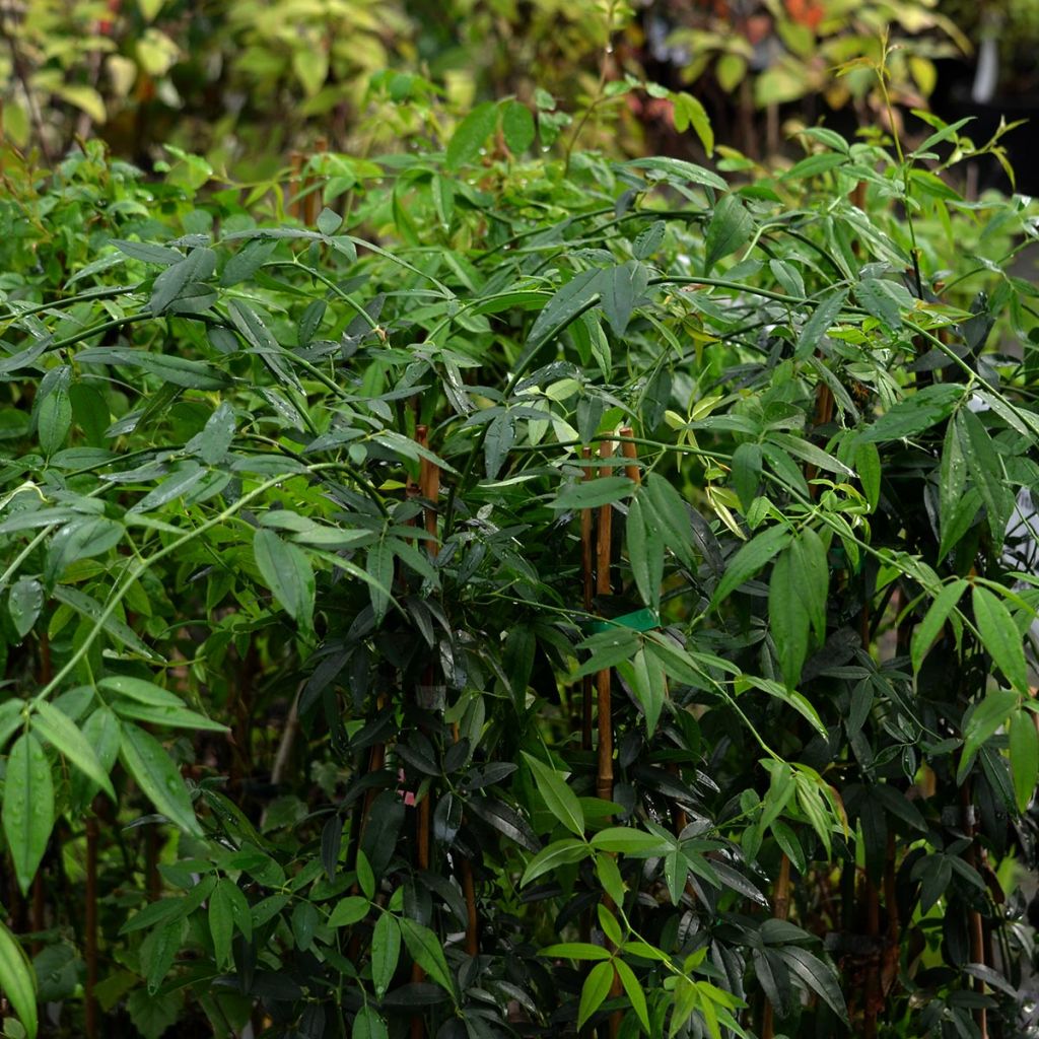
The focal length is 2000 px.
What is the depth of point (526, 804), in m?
1.101
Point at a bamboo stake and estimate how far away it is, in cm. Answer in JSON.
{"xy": [428, 680], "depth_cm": 107.9}
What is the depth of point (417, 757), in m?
1.064
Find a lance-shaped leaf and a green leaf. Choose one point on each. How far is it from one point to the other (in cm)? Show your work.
Lance-shaped leaf: at (158, 777), depth ≈ 88.0 cm
Green leaf: at (159, 366), depth ≈ 102.7 cm
Offset across the image ≈ 19.3 cm
Depth offset = 102.7 - 88.0 = 14.7 cm
Total distance = √(offset across the image² + depth offset²) = √(19.3² + 14.7²) = 24.3 cm
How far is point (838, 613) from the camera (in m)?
1.195
